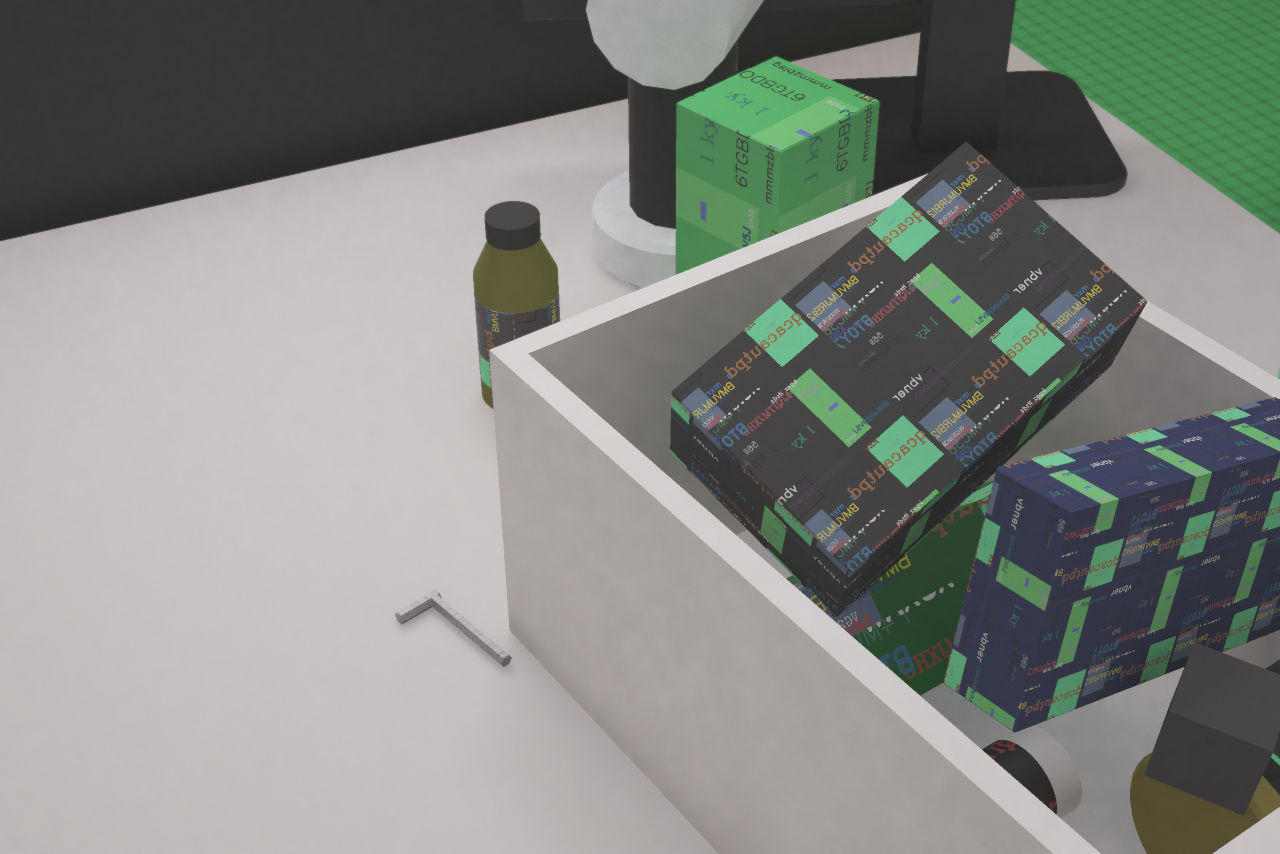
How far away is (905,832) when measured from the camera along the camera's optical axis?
64.7 cm

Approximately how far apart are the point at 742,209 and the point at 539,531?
0.217 meters

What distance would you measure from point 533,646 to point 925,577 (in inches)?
8.05

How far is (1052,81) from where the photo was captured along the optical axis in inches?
52.32

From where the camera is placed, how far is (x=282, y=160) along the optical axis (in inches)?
49.76

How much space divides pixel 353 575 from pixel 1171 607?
0.419 metres

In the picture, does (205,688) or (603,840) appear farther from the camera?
(205,688)

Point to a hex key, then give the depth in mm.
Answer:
(456,621), 895 mm

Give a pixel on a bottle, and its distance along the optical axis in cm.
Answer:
(512, 282), 98.2 cm

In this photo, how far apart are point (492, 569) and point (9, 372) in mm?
343

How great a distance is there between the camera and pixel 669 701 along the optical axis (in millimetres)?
772

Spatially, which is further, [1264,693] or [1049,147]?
[1049,147]

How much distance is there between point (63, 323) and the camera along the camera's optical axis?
3.643 ft

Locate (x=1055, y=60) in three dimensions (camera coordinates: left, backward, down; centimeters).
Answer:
(-63.1, -275.9, -55.6)

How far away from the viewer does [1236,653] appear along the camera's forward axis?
0.838 m

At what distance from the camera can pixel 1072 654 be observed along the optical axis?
0.669 metres

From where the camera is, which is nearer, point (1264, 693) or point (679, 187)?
point (1264, 693)

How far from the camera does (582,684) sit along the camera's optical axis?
845mm

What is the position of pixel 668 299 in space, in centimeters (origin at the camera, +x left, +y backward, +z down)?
(-1.3, -82.6, -5.8)
